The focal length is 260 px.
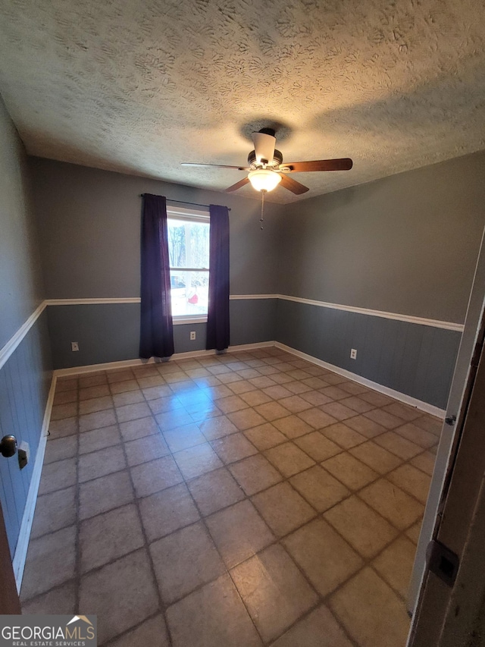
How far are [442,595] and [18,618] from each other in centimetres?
114

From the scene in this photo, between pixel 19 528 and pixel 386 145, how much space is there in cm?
345

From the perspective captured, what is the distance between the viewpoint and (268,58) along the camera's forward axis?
131cm

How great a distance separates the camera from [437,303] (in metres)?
2.51

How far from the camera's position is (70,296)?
305 centimetres

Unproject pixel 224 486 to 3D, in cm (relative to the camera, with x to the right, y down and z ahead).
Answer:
(-11, 105, 168)

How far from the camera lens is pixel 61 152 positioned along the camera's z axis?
2543 mm

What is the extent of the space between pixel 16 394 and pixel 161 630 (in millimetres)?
1269

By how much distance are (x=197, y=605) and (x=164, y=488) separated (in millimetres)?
658

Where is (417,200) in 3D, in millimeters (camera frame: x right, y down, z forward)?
(1725, -1213, 2580)

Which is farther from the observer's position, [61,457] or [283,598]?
[61,457]

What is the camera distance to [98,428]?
2.22 metres

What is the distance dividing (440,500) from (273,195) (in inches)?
155

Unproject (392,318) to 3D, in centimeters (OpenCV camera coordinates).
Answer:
(165, -6, 287)

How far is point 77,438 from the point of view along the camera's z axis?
2.08 m

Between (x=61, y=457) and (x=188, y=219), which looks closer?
(x=61, y=457)

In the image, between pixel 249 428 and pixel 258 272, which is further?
pixel 258 272

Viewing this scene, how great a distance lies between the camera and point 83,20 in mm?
1141

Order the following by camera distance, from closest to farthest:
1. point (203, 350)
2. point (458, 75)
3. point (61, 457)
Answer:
point (458, 75) < point (61, 457) < point (203, 350)

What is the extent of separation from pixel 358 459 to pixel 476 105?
2.44 metres

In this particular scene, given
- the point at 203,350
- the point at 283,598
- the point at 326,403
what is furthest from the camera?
the point at 203,350

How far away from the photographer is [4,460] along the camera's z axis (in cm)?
110

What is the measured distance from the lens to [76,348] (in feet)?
10.3
